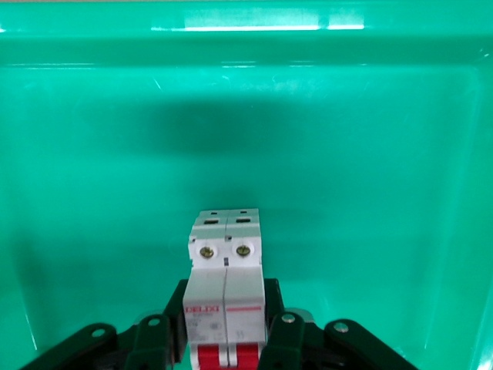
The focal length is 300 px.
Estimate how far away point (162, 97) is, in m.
0.165
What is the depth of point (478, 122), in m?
0.167
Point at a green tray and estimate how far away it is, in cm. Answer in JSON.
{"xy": [337, 117], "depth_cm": 16.9}
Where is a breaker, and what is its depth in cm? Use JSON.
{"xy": [223, 298], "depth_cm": 13.3}
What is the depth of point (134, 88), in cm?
16.4
